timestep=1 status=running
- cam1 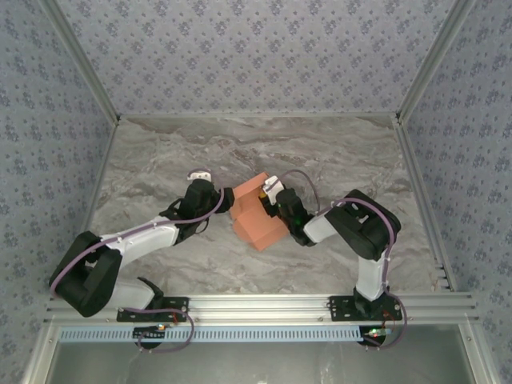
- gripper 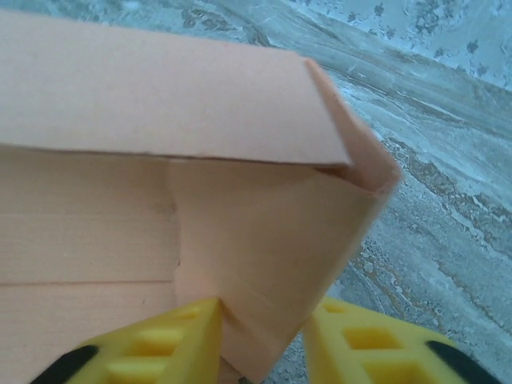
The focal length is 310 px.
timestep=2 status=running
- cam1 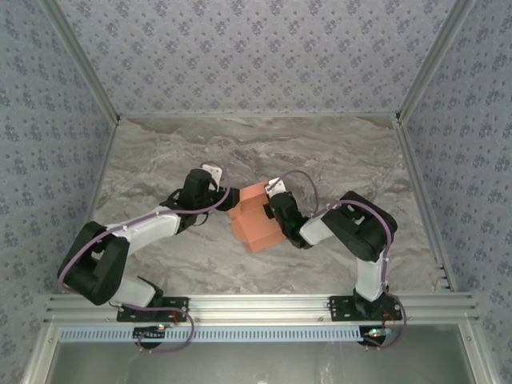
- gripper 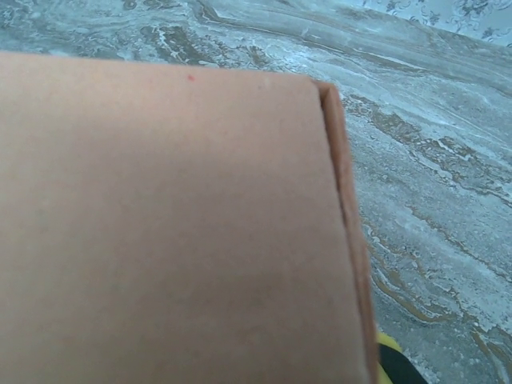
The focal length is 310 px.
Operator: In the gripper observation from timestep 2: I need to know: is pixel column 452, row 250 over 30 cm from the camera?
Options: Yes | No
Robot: No
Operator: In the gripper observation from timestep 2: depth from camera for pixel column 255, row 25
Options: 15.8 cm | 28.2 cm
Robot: 28.2 cm
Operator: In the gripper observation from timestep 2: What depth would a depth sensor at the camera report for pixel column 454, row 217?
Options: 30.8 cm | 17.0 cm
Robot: 17.0 cm
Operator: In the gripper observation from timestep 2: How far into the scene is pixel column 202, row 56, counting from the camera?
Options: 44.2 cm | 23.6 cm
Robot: 23.6 cm
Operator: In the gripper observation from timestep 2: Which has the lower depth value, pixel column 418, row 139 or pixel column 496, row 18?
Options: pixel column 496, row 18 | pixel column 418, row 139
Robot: pixel column 418, row 139
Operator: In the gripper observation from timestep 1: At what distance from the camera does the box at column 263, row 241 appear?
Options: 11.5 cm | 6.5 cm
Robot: 6.5 cm
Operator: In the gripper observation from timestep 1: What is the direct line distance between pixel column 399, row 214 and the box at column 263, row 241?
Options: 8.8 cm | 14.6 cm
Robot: 14.6 cm
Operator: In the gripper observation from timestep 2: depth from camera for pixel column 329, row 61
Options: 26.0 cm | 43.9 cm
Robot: 26.0 cm
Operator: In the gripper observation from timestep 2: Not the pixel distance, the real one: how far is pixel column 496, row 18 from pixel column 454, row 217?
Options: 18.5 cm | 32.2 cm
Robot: 32.2 cm
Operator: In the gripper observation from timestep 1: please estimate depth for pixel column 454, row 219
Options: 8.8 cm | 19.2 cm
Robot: 19.2 cm
